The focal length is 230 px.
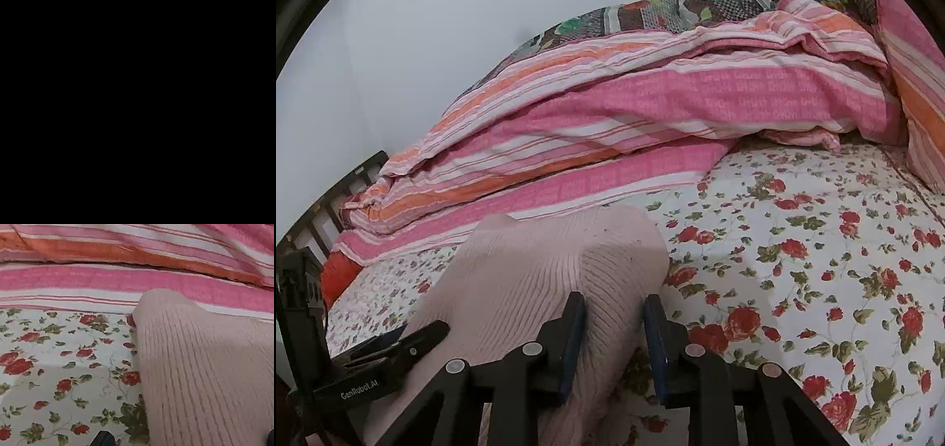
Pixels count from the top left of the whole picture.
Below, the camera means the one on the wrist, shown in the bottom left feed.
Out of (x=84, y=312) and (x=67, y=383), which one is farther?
(x=84, y=312)

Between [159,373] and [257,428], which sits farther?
[159,373]

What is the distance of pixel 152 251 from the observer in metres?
0.305

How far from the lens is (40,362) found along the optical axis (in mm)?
185

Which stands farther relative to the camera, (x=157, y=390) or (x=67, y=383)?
(x=67, y=383)

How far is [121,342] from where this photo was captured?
0.713 feet

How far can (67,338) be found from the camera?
0.717ft

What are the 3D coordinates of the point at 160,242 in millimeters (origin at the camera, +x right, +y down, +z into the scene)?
(27, -127, 299)

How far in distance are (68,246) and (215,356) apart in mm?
266

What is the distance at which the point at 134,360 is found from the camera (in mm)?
197

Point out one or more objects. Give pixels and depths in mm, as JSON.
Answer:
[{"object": "pale pink ribbed knit garment", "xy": [231, 375], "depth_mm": 132}, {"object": "floral bedsheet", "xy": [5, 394], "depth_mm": 152}]

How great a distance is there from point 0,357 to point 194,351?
17.0 cm

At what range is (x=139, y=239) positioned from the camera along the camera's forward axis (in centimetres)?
29.8

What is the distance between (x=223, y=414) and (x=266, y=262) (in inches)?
10.62

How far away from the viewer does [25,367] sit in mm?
179

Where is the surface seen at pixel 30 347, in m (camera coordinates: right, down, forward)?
(-0.101, 0.008, 0.203)

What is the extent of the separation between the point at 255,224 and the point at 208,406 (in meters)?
0.275

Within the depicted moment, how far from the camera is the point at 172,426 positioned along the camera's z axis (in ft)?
0.354
